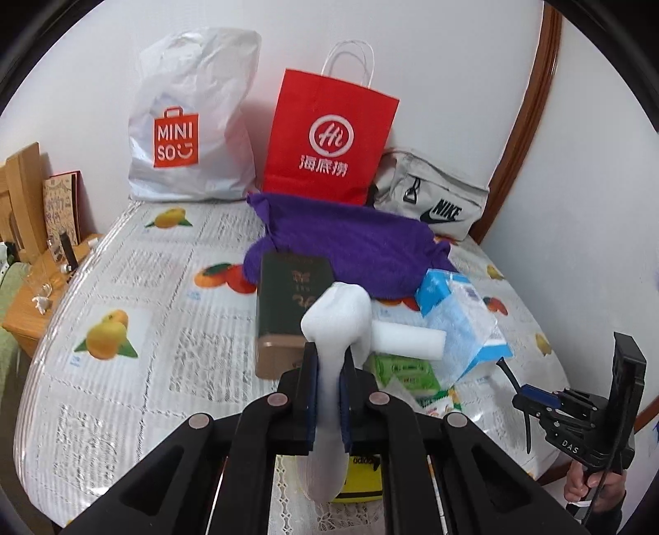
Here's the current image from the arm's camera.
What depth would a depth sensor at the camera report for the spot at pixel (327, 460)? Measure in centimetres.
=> 9.4
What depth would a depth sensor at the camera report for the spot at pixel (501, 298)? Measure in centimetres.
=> 47.5
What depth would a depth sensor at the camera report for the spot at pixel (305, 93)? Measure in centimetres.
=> 36.1
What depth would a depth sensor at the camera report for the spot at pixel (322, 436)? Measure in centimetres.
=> 9.6
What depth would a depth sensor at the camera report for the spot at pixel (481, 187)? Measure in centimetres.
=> 56.1
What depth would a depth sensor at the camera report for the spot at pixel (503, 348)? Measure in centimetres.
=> 26.3
